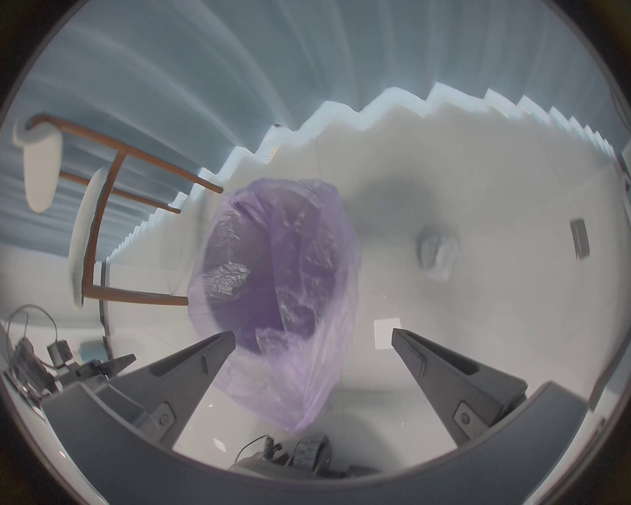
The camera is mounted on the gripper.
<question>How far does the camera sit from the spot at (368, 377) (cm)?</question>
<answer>33.8</answer>
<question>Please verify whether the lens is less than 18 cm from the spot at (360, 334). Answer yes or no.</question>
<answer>No</answer>
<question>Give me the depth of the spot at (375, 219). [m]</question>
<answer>0.388</answer>
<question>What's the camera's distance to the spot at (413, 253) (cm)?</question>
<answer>34.8</answer>
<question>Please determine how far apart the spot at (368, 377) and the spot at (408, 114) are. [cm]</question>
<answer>72.9</answer>
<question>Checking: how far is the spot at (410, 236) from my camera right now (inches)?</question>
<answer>13.9</answer>
